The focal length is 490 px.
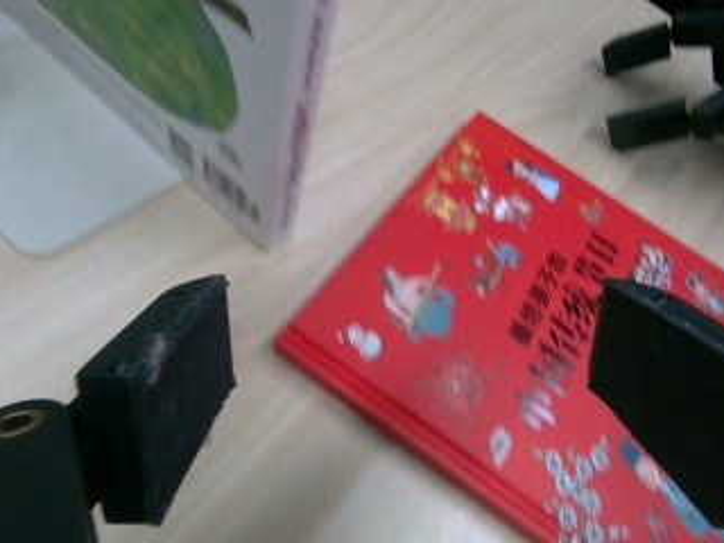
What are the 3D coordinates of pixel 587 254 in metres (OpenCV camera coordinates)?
(0.106, -0.008, 0.228)

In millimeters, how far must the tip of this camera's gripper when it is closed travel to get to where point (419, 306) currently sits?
78

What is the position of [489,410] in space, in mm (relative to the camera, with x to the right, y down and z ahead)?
(46, 50, 175)

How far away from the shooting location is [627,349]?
0.087 metres

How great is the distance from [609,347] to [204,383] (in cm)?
7.4

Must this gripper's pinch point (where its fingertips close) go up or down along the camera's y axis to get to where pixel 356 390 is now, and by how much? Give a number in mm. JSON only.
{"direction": "down", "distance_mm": 33}

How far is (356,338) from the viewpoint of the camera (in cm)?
17.7

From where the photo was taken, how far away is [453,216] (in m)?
0.220

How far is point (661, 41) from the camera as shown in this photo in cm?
32.1

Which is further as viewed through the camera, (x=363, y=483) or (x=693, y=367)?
(x=363, y=483)

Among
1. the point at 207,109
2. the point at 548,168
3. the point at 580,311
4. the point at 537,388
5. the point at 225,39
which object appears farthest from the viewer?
the point at 548,168

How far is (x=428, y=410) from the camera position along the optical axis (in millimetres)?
170

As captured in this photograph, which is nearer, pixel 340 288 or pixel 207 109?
pixel 207 109

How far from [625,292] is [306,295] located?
0.415ft

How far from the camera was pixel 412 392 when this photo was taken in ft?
0.563

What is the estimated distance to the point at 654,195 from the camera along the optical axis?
0.284m

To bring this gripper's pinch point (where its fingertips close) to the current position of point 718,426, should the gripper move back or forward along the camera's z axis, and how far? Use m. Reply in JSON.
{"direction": "back", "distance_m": 0.045}

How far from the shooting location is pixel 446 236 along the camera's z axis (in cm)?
21.3

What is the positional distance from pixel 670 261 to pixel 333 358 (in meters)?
0.181

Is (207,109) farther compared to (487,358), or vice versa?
(487,358)

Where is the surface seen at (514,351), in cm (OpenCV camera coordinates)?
(5.9, 3.1, 19.0)

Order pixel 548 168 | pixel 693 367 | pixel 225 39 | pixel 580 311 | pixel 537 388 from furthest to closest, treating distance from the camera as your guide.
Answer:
pixel 548 168
pixel 580 311
pixel 537 388
pixel 225 39
pixel 693 367

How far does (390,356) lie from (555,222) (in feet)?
0.374

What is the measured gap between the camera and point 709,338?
0.232ft

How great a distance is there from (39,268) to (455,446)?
0.157 m

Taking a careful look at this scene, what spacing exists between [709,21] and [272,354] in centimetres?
32.6

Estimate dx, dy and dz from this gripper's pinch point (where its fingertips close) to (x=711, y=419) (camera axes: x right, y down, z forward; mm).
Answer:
(39, 14, -44)
